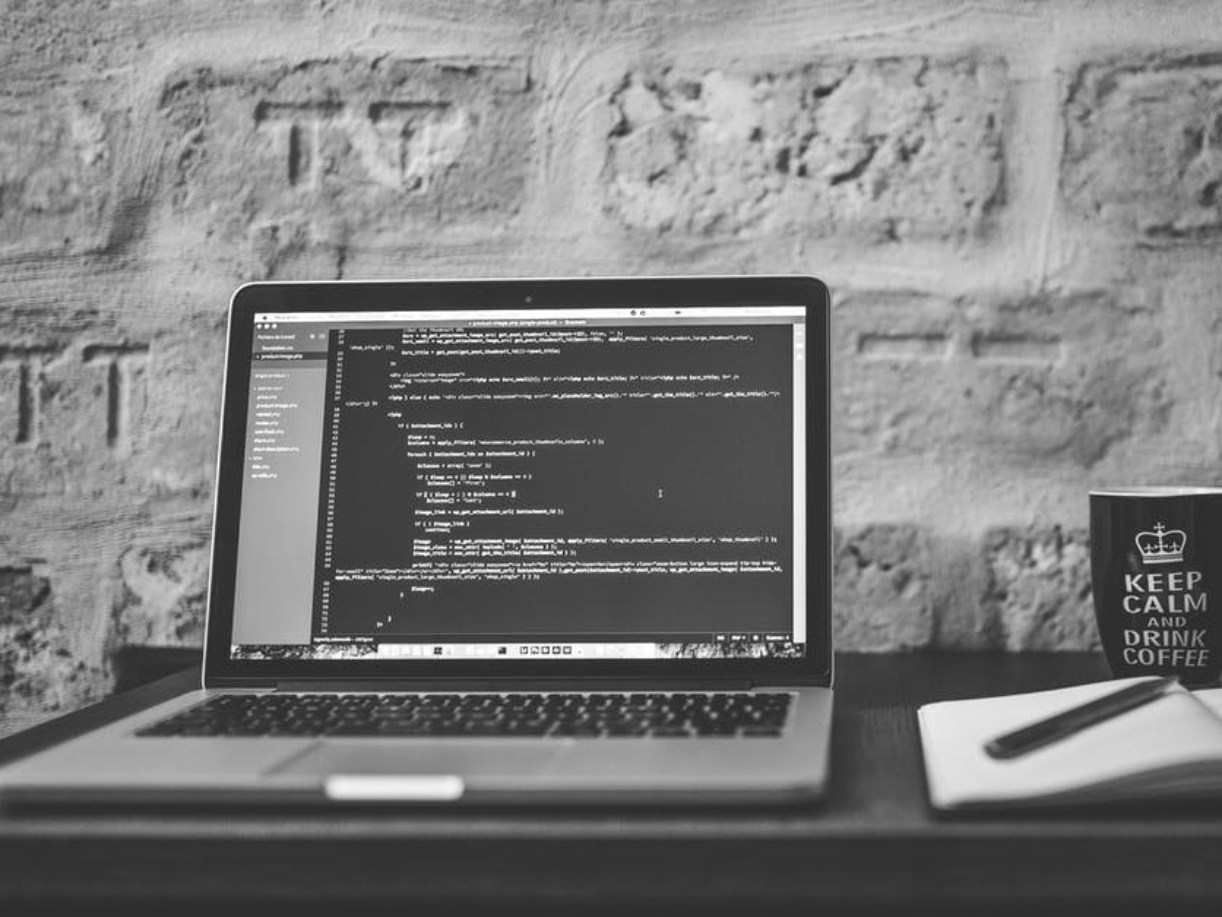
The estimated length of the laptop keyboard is 26.5 cm.
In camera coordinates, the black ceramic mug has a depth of 66.1 cm.
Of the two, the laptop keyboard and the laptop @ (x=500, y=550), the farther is the laptop.
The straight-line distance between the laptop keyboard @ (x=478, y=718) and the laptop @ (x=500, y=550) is 11.8 cm.
